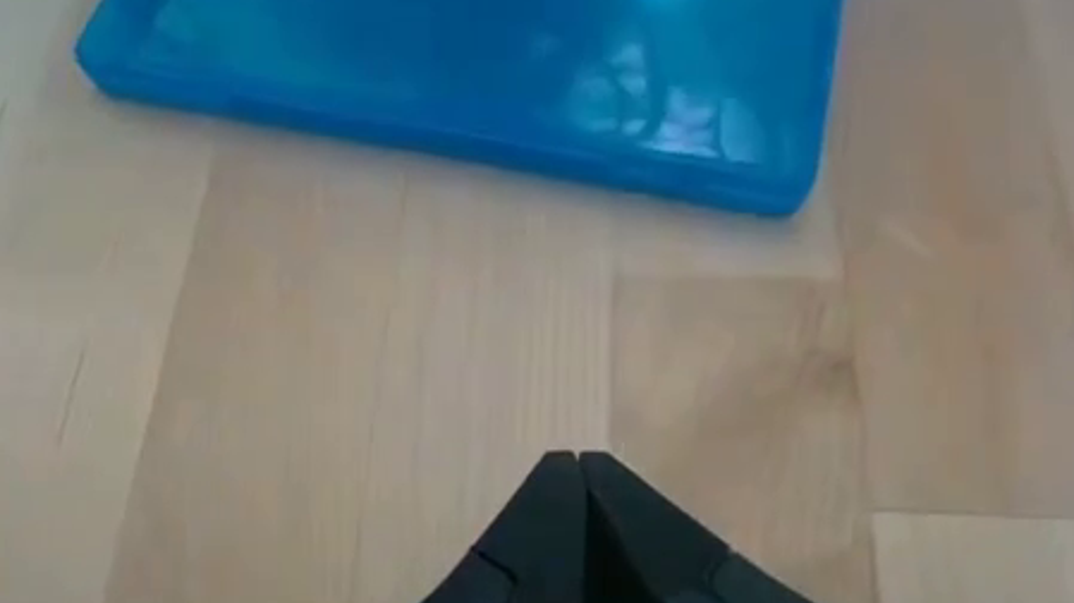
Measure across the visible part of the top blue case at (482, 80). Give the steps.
Physical span ~ 17.2 cm
Endpoints: (94, 80), (828, 80)
Apparent span = 828 - 94 = 734 px
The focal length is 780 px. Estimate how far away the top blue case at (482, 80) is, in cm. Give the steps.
Distance from the camera = focal length * physical span / apparent span = 780 * 17.2 / 734 = 18.3 cm
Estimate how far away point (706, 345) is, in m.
0.15
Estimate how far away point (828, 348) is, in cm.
15.2
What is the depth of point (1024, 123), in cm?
16.9
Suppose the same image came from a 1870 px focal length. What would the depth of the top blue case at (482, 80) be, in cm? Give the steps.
Distance from the camera = focal length * physical span / apparent span = 1870 * 17.2 / 734 = 43.8 cm
